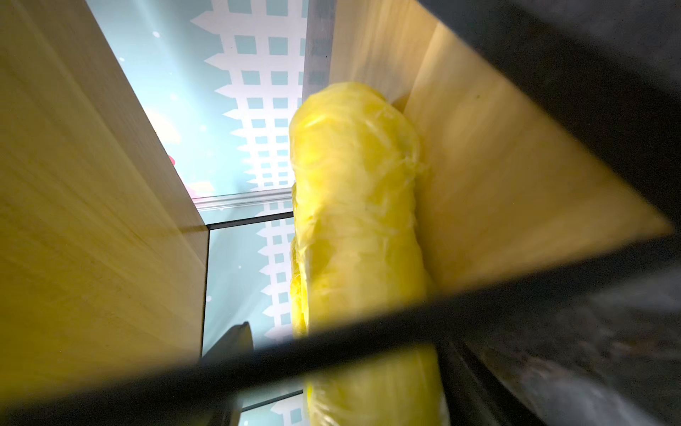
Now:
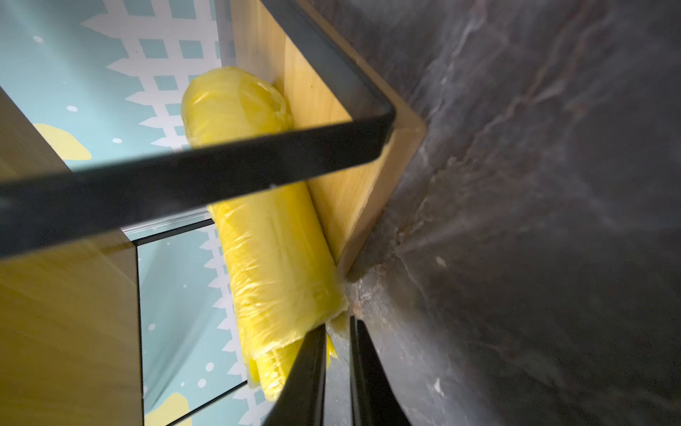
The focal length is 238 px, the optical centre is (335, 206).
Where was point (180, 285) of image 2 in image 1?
[236, 265]
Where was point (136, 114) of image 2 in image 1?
[221, 105]
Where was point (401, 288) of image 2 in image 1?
[587, 415]
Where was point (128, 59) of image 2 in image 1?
[222, 54]
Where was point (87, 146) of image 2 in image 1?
[179, 131]
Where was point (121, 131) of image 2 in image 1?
[207, 120]
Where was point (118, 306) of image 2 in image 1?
[190, 289]
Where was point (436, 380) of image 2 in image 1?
out of view
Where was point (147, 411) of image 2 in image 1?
hidden
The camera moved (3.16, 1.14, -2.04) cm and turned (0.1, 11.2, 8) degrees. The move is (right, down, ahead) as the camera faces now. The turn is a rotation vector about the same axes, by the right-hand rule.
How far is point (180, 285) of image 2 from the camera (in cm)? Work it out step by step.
Match in image 1: (236, 265)
Lens distortion: small
Corrected for the turn = (236, 265) rotated by (-0.1, -11.2, -8) degrees = (187, 290)
Parallax in x = 187 − 180 = 7 px, too small to triangulate
Depth by eye ≈ 73.0 cm
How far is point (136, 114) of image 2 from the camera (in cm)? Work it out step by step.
Match in image 1: (221, 105)
Lens distortion: small, but non-square pixels can throw off triangulation
Depth by eye ≈ 44.2 cm
